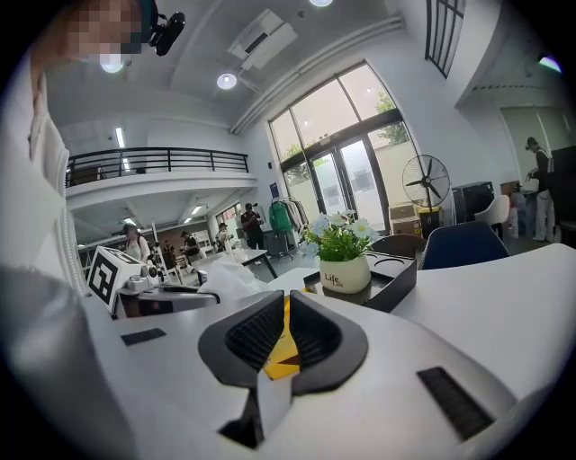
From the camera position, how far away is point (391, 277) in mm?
252

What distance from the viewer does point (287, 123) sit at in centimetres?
375.0

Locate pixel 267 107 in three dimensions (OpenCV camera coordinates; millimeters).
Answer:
(-709, -3922, 3669)

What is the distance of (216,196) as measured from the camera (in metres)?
4.836

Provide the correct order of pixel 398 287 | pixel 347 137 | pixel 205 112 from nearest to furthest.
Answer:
1. pixel 398 287
2. pixel 347 137
3. pixel 205 112

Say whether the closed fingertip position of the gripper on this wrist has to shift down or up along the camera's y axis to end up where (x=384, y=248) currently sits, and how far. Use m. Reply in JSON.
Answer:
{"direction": "down", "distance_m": 0.127}

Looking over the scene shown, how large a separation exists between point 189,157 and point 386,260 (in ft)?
15.341

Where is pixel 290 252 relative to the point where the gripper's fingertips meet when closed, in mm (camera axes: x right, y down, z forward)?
(40, 711, 3659)

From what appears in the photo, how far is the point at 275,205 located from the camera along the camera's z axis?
3.163m

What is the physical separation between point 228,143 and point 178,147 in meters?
1.780

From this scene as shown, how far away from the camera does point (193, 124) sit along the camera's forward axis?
10.774 feet

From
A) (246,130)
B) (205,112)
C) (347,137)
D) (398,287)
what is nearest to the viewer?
(398,287)

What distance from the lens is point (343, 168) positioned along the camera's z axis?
3094 mm

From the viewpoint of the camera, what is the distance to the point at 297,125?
3.532 meters

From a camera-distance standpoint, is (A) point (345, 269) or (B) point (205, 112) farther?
(B) point (205, 112)

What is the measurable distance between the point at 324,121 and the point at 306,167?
1.364m

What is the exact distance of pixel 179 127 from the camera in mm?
2937

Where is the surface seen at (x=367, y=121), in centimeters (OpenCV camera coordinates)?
(179.9, -236.8, 241.3)

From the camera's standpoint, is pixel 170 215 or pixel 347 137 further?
pixel 170 215

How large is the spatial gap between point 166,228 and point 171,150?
13.017ft

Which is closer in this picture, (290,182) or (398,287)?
(398,287)

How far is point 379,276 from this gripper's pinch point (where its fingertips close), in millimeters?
295

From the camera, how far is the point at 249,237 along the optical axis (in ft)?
11.001

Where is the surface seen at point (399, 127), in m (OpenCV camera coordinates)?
(2.389, -2.128, 2.077)

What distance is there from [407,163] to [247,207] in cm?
376.9

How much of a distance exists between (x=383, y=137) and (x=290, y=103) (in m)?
3.047

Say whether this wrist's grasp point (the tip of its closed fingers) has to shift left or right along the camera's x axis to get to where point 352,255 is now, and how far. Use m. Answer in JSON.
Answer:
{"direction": "right", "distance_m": 0.148}
